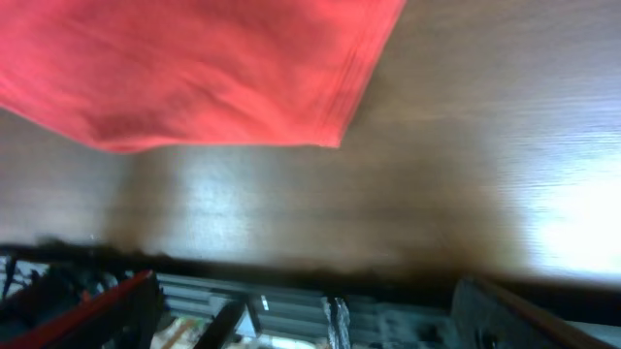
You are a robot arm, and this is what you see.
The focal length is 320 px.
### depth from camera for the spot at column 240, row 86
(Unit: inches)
I'd estimate 9.3 inches.

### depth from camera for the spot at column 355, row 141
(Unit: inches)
I'd estimate 9.0 inches.

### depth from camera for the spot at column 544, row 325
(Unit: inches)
I'd estimate 2.5 inches.

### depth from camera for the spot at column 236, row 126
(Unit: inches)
I'd estimate 10.0 inches.

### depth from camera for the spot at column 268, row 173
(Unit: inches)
I'd estimate 10.4 inches.

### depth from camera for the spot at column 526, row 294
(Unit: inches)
I'd estimate 9.2 inches.

